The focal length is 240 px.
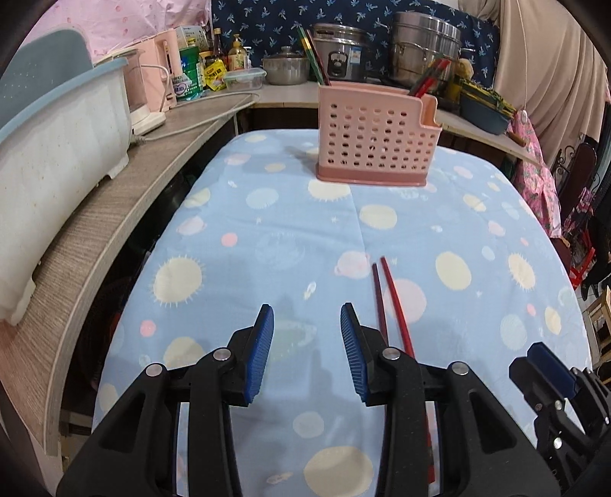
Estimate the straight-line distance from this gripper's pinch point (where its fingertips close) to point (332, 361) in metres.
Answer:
0.082

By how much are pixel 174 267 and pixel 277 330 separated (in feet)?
0.465

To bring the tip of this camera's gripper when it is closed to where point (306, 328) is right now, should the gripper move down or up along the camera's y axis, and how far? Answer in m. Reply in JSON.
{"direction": "down", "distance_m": 0.037}

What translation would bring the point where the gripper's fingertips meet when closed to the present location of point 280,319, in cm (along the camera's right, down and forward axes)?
(-2.4, 3.0, 7.5)

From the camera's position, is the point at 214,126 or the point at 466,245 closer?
the point at 466,245

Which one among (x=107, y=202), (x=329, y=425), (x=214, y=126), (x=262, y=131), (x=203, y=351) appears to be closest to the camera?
(x=329, y=425)

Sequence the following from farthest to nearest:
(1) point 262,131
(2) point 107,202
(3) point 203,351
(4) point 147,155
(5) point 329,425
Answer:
1. (1) point 262,131
2. (4) point 147,155
3. (2) point 107,202
4. (3) point 203,351
5. (5) point 329,425

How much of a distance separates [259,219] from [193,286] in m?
0.116

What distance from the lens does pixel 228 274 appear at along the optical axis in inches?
9.29

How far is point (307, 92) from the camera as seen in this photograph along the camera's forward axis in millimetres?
622

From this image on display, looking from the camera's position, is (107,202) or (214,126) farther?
(214,126)

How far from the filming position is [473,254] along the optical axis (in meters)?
0.252

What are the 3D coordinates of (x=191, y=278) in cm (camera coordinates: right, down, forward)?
(-12.5, 3.3, 23.1)

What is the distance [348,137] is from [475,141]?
0.681m

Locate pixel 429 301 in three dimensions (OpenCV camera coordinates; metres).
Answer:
(0.127, 0.055, 0.214)

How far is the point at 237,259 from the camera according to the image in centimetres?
24.9

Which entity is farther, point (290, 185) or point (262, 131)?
point (262, 131)

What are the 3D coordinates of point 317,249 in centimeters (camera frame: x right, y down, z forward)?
(1.3, 0.1, 25.8)

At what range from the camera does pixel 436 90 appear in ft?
2.029

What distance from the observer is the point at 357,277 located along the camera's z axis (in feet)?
0.769

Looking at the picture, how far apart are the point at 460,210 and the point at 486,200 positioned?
9.7 centimetres

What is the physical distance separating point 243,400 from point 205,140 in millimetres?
402

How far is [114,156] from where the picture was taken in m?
0.241

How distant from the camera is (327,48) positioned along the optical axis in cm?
62.3

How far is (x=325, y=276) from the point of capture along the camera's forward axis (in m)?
0.235

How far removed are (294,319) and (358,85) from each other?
325 mm

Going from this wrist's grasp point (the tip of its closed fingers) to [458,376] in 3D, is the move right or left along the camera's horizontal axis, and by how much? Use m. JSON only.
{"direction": "right", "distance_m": 0.053}
